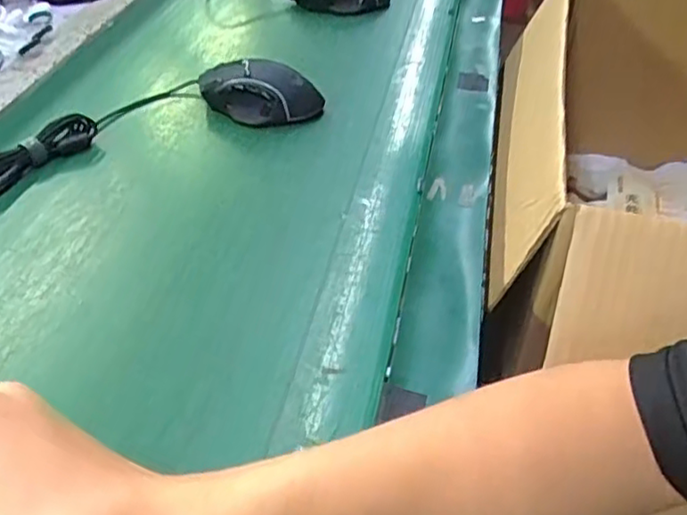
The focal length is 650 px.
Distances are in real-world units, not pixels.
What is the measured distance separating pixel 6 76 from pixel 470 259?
50.6cm

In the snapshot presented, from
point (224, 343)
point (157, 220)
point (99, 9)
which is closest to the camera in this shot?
point (224, 343)

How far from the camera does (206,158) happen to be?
540 millimetres

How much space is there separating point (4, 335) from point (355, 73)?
40.5 centimetres

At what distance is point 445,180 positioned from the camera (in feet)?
1.67

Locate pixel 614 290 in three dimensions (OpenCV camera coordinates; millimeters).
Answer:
(156, 19, 380)

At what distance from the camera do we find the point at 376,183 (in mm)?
511

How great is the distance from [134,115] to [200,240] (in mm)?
201

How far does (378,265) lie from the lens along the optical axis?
447 mm

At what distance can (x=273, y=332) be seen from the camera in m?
0.40

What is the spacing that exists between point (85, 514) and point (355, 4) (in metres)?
0.68

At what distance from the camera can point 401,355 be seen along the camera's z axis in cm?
38.3

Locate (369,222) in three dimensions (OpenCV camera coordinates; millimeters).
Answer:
(19, -26, 477)

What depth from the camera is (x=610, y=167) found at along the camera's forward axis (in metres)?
0.84

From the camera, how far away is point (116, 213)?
0.48 m

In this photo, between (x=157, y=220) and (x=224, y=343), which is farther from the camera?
(x=157, y=220)

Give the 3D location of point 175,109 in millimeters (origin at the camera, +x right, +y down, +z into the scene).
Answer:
(-156, -139, 605)

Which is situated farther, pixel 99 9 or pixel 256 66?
pixel 99 9

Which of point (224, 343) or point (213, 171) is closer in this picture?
point (224, 343)

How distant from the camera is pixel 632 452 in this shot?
28.6cm

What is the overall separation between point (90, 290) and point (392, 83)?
36.2 cm

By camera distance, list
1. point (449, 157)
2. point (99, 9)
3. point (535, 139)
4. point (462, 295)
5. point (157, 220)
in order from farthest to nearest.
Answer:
point (535, 139)
point (99, 9)
point (449, 157)
point (157, 220)
point (462, 295)

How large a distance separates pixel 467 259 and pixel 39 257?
0.29 metres
